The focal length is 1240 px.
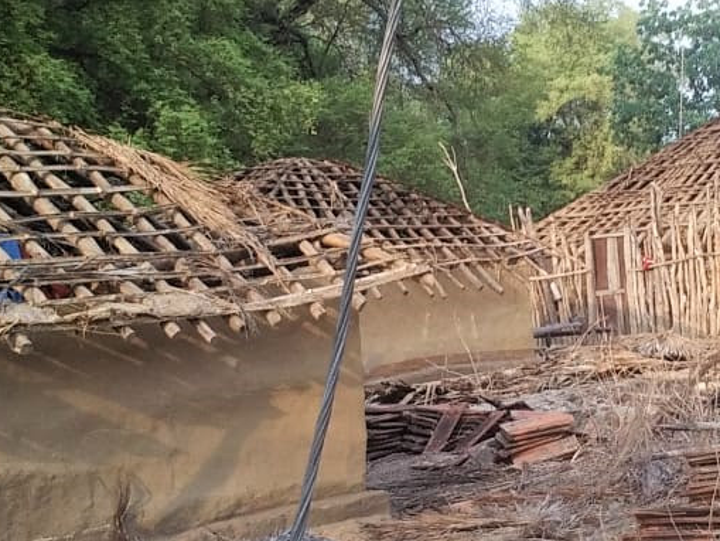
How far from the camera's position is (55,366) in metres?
7.76

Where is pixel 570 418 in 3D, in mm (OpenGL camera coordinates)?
(1985, -1395, -11570)

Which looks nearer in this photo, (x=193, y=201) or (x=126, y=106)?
(x=193, y=201)

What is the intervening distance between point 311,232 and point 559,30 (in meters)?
25.0

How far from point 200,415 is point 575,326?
43.0 feet

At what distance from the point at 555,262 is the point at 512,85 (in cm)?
1016

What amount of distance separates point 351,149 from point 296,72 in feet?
5.97

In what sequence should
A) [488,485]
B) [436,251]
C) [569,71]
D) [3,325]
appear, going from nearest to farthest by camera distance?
[3,325] → [488,485] → [436,251] → [569,71]

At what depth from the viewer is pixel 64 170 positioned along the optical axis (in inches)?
346

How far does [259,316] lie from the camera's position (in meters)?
8.30

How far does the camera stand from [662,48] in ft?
113

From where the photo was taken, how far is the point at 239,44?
20.1 metres

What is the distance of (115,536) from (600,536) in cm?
304

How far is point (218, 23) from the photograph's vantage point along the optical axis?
19.8 meters

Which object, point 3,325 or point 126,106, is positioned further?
point 126,106

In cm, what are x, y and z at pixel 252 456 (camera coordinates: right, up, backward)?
(-72, -127, -863)

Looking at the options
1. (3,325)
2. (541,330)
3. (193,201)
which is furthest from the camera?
(541,330)

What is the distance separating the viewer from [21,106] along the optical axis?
1623 cm

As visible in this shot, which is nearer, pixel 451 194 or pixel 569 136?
pixel 451 194

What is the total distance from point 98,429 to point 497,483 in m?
3.86

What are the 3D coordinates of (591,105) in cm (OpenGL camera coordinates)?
(658, 469, -3492)

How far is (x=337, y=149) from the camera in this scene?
2436cm

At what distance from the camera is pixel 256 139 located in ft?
62.5
